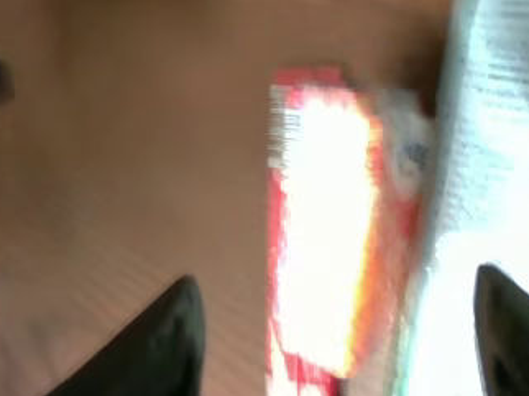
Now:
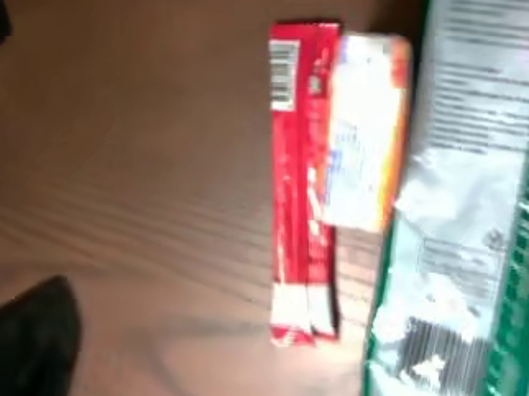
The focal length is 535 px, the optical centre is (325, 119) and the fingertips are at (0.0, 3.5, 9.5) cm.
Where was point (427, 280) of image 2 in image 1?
out of view
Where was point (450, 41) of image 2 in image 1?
[487, 121]
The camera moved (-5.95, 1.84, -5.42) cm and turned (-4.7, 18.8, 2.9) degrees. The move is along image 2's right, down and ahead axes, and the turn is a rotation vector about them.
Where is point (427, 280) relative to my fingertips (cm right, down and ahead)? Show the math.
Match in image 1: out of view, so can't triangulate
Depth by eye ≈ 23.7 cm
Right of the camera = (x − centre x) × depth / focal length = (427 − 325) × 23.7 / 535 = 4.5 cm
Down from the camera = (y − centre y) × depth / focal length = (280 − 119) × 23.7 / 535 = 7.1 cm
Offset = (right, down, depth) − fingertips = (4.5, 7.1, 23.7) − (0.0, 3.5, 9.5) = (4.5, 3.6, 14.2) cm
Between the fingers? no
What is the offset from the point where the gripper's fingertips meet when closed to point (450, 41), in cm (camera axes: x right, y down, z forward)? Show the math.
Match in image 1: (487, 121)
Lens distortion: small
Without the rotation = (487, 121) rotated by (4.7, -18.8, -2.9) degrees = (306, 74)
Shift in x = 306 − 450 = -144 px
Pixels from centre = 306 − 325 = -19 px
Depth = (focal length × move right − pixels from centre × move ahead) / shift = (535 × (-5.95) − (-19) × (-5.42)) / (-144) = (-3183.25 − 102.98) / (-144) = -3286.23 / (-144) = 22.8 cm
Right of the camera = (x − centre x) × depth / focal length = (450 − 325) × 22.8 / 535 = 5.3 cm
Down from the camera = (y − centre y) × depth / focal length = (41 − 119) × 22.8 / 535 = -3.3 cm
Offset = (right, down, depth) − fingertips = (5.3, -3.3, 22.8) − (0.0, 3.5, 9.5) = (5.3, -6.8, 13.3) cm
Between the fingers? no
